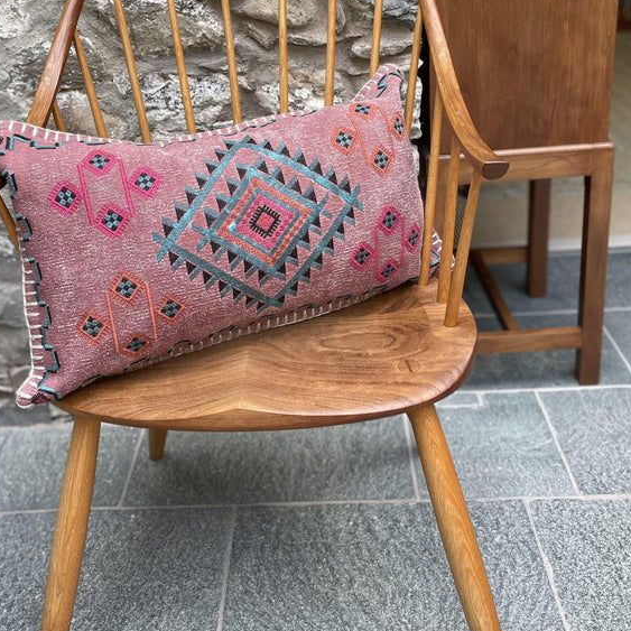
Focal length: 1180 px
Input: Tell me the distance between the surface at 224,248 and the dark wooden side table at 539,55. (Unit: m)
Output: 0.74 m.
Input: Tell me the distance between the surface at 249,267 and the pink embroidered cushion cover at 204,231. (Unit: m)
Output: 0.08 m.
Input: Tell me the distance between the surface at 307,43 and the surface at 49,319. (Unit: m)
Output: 0.71 m.
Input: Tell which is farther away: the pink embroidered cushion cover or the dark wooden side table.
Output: The dark wooden side table.
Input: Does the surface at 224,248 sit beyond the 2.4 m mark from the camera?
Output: No.
